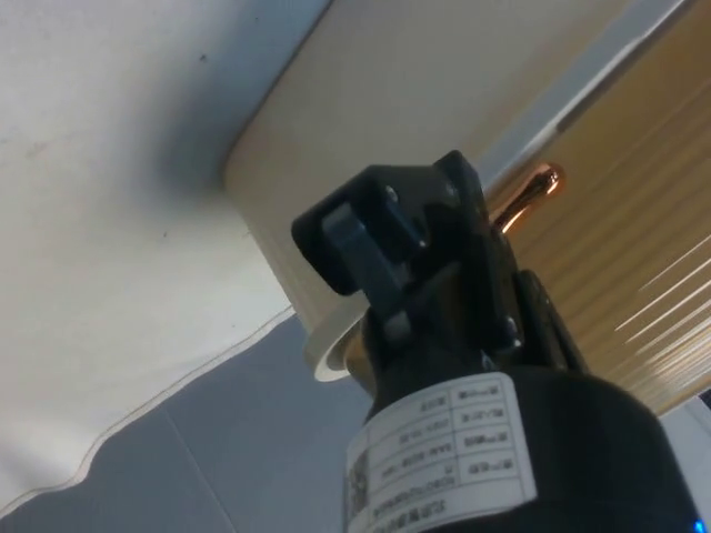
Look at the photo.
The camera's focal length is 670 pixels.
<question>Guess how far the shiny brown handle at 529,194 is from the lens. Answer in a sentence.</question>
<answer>The depth of the shiny brown handle at 529,194 is 28.0 centimetres.</answer>
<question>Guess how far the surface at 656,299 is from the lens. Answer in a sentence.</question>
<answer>The depth of the surface at 656,299 is 28.2 centimetres.</answer>
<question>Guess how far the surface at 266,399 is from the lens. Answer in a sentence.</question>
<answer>The depth of the surface at 266,399 is 137.3 centimetres.</answer>
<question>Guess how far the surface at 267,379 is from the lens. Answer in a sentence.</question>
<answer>The depth of the surface at 267,379 is 138.1 centimetres.</answer>
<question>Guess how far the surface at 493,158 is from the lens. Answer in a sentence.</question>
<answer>The depth of the surface at 493,158 is 27.7 centimetres.</answer>
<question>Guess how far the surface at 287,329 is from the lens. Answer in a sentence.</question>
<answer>The depth of the surface at 287,329 is 139.5 centimetres.</answer>
